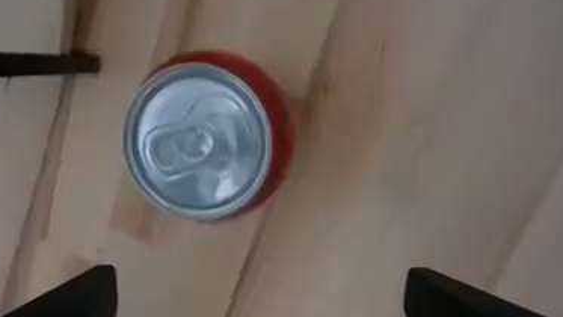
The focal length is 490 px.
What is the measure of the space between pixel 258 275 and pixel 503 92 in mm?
167

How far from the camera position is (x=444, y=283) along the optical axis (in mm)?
99

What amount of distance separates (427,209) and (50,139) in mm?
231

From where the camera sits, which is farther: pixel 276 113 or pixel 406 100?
pixel 406 100

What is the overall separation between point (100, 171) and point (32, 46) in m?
0.086

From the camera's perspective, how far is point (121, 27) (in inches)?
11.15

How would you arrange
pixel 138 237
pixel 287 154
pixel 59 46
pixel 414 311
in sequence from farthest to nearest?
pixel 138 237 > pixel 59 46 > pixel 287 154 > pixel 414 311

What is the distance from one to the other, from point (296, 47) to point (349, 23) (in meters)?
0.030

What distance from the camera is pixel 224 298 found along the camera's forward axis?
303 millimetres

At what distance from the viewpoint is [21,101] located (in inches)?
11.63

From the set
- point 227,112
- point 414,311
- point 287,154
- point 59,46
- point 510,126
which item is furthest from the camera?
point 510,126

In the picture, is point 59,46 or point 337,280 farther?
point 337,280

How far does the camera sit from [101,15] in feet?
0.929

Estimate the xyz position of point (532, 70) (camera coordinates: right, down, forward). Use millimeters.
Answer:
(125, -43, 268)

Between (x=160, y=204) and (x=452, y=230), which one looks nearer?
(x=160, y=204)

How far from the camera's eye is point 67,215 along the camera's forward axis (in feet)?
0.997

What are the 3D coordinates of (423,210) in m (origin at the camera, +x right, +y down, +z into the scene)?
(0.078, 0.030, 0.283)

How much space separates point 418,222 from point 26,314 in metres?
0.243

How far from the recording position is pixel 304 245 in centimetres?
29.3

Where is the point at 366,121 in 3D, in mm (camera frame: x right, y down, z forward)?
(45, -20, 279)

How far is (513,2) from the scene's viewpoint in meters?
0.264

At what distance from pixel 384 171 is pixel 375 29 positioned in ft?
0.249

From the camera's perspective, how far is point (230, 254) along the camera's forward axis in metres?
0.298
